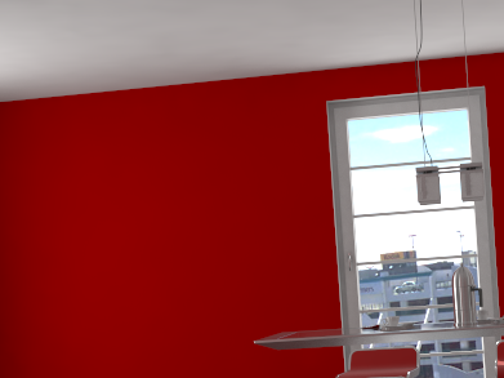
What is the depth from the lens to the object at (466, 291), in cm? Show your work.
Edges: (463, 262), (468, 326)
Physical size parallel to the image plane: about 29.6 cm
Apparent size = sqrt((468 - 463)^2 + (326 - 262)^2) = 64 px
Focal length: about 1140 px
Depth = focal length * physical size / apparent size = 1140 * 29.6 / 64 = 527.2 cm
